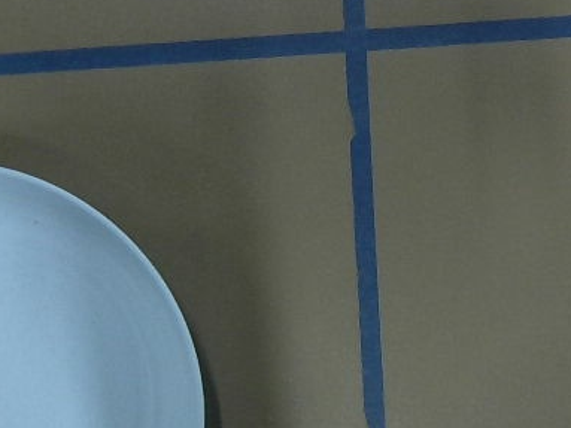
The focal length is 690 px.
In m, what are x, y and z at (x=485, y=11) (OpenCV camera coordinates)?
(0.094, -0.095, 0.321)

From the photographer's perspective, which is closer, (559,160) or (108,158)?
(559,160)

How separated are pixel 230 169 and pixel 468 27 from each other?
0.432ft

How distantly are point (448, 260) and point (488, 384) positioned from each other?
0.211 feet

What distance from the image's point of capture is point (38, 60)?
34.5 centimetres

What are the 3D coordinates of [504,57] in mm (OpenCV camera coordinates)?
(103, -74, 321)

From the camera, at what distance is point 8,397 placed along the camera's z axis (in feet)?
1.156

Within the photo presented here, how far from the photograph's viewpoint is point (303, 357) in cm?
33.8

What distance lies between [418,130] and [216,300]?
0.128 meters

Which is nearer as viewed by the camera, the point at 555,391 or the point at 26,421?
the point at 555,391

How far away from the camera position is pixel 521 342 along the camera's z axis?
0.326 m

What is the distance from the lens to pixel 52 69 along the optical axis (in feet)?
1.130

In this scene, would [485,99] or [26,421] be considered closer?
[485,99]

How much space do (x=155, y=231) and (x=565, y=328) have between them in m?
0.206

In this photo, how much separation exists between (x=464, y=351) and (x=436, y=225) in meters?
0.063

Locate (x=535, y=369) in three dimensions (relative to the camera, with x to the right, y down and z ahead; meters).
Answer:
(0.122, 0.076, 0.326)

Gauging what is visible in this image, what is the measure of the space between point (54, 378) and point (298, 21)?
0.211 meters

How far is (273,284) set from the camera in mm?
338

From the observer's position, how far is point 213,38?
33.5cm

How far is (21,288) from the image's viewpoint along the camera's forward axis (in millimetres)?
348

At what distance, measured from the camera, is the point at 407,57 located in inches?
12.83
